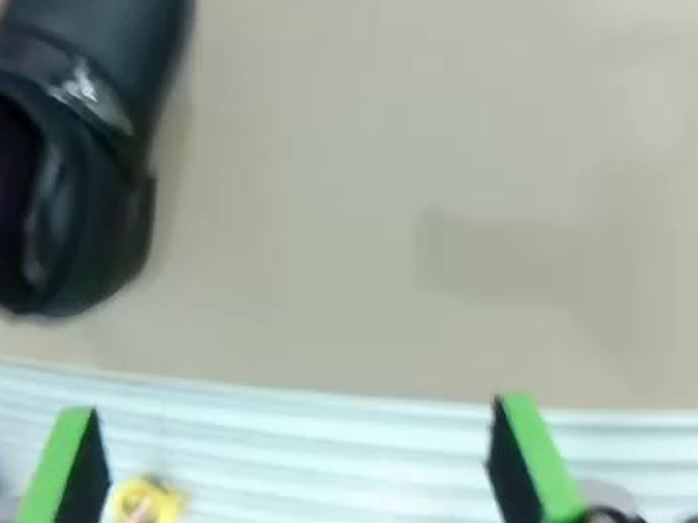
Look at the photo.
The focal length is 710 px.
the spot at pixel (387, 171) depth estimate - 35.6 cm.
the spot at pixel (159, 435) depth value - 59.7 cm.
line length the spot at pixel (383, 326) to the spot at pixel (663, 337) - 14.8 cm.
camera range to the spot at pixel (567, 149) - 33.3 cm.
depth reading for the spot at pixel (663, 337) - 34.3 cm.
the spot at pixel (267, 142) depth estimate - 36.5 cm.
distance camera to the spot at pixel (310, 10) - 34.3 cm.
